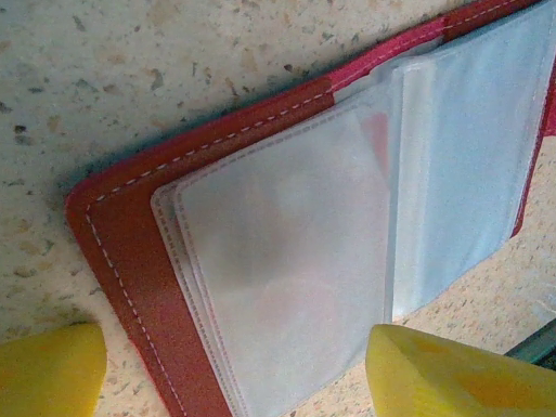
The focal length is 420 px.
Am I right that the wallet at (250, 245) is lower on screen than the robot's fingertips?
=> no
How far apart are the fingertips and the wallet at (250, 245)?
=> roughly 2.3 cm
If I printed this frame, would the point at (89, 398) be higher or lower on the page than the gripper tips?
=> lower
